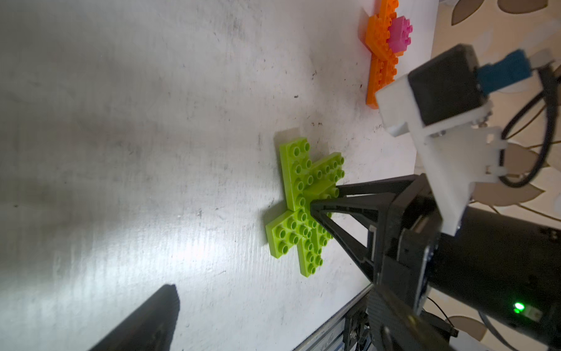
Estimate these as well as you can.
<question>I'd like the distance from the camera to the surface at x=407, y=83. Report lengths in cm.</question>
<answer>The surface at x=407, y=83 sits about 12.5 centimetres away.</answer>
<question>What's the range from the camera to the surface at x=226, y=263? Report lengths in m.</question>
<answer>Maybe 0.176 metres.</answer>
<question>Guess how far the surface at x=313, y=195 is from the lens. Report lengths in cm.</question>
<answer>It's roughly 20.9 centimetres from the lens.</answer>
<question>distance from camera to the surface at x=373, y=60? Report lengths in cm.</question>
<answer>Roughly 32.4 centimetres.</answer>
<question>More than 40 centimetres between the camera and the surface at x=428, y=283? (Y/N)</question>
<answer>N.</answer>
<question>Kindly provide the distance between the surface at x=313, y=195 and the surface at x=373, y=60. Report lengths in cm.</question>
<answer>The distance is about 24.2 centimetres.</answer>
